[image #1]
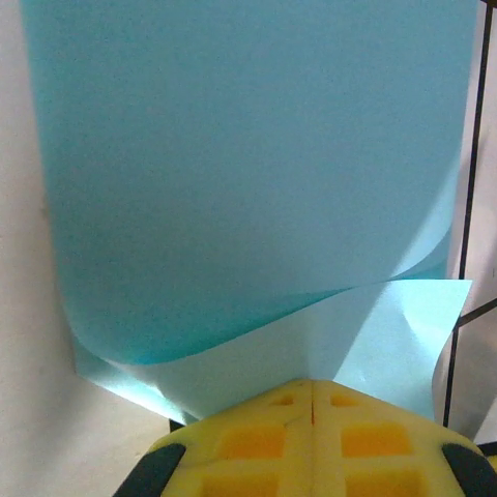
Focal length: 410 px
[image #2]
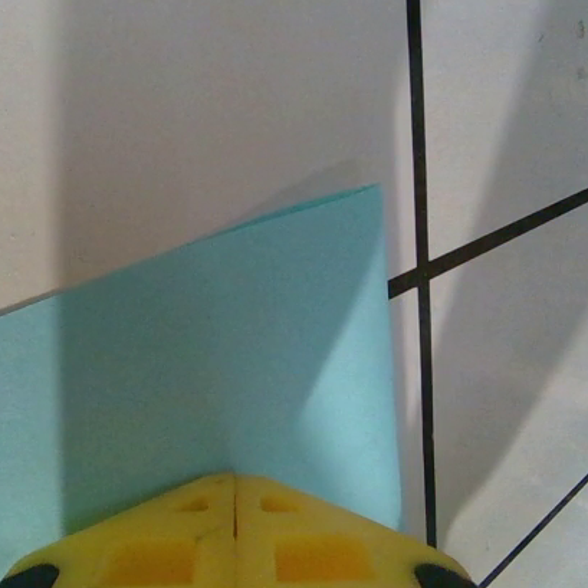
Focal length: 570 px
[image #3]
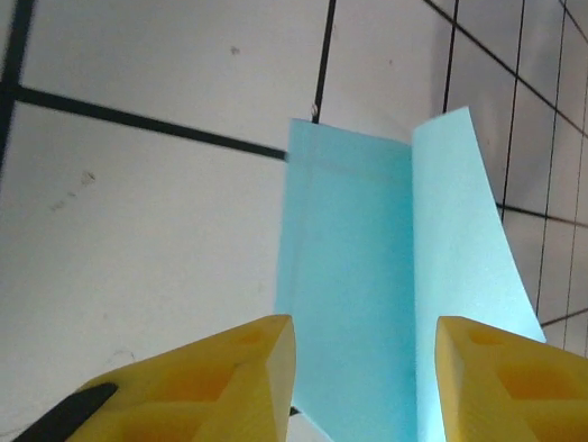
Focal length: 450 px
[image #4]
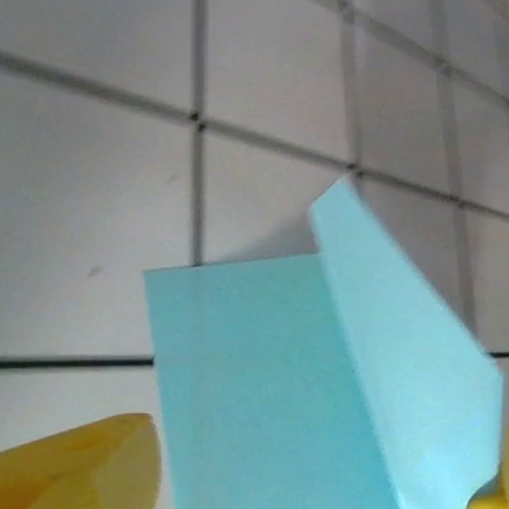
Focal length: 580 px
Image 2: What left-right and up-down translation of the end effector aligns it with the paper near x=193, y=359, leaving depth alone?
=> left 0.5 centimeters, up 2.6 centimeters
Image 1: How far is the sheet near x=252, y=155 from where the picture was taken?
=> roughly 7.3 centimeters
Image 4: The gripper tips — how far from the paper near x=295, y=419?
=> roughly 15.8 centimeters
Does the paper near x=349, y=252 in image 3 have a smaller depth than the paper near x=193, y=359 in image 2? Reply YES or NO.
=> NO
